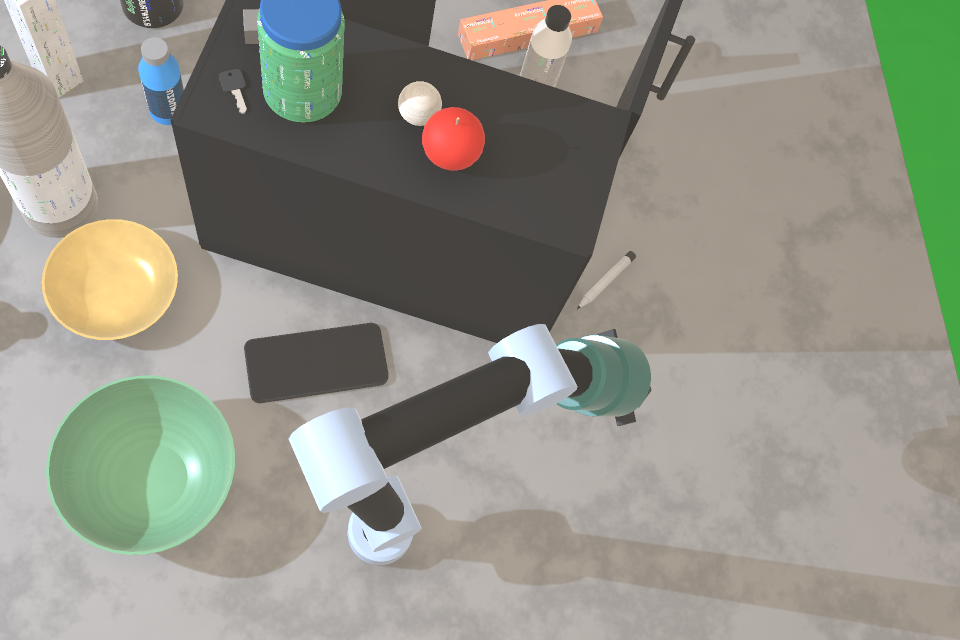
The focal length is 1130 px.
- Find the depth of the marker at [607, 279].
- 1.40 metres
- Determine whether the ball at [419, 102] is positioned farther from the camera than the bottle at [548, 47].
- no
- What's the depth of the phone at [315, 362] in this frame?
- 1.32 metres
- depth of the spot at pixel [329, 249]
- 1.25 metres
- Tell me whether the spot at pixel [127, 324] is closer to the camera than the spot at pixel [376, 185].
- no
- Depth of the spot at pixel [757, 566] from the viewer?
- 1.31 metres
- How far does the marker at [607, 279] sit from the phone at [315, 362]?
- 0.37 metres
